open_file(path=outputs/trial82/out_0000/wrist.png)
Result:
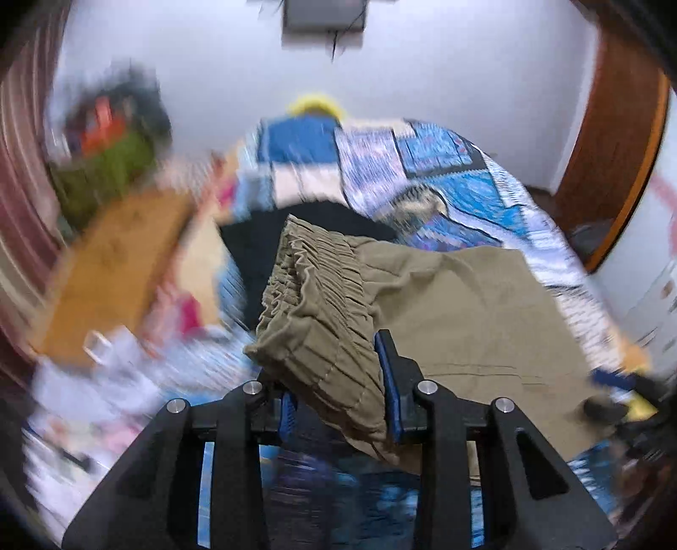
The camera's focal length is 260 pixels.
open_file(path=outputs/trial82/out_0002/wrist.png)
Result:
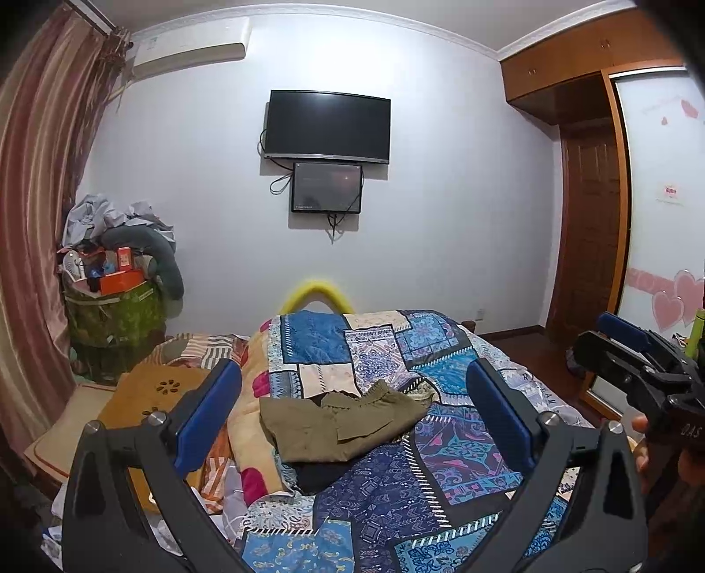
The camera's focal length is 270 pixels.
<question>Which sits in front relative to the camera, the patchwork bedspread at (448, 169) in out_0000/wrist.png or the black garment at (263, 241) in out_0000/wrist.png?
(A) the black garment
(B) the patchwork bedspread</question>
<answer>(A) the black garment</answer>
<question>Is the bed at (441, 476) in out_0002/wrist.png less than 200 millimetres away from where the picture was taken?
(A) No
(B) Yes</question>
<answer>(A) No</answer>
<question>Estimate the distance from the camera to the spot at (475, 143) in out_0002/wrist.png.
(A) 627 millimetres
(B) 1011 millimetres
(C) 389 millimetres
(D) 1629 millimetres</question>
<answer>(D) 1629 millimetres</answer>
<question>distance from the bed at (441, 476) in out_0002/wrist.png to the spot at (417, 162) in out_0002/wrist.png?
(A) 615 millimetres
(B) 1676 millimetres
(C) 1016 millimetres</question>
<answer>(B) 1676 millimetres</answer>
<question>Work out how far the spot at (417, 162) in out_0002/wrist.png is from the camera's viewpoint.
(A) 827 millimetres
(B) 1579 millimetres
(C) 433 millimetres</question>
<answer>(B) 1579 millimetres</answer>
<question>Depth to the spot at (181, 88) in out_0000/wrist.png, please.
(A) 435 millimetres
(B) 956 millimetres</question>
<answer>(B) 956 millimetres</answer>
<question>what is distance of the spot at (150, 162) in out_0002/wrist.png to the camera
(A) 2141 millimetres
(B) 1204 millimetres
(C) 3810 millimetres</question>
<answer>(B) 1204 millimetres</answer>
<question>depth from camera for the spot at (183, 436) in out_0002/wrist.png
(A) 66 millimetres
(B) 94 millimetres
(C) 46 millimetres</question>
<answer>(A) 66 millimetres</answer>
